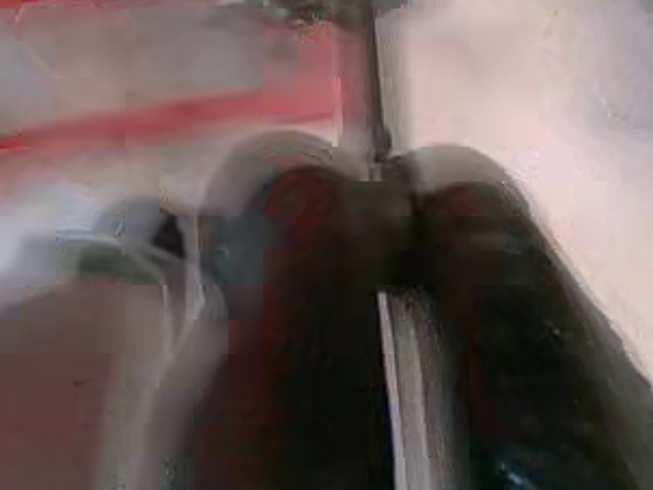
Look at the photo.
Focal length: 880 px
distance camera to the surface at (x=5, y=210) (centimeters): 60.5
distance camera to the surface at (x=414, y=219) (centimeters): 8.2
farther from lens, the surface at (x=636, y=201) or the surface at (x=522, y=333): surface at (x=636, y=201)
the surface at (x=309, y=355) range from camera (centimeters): 6.4
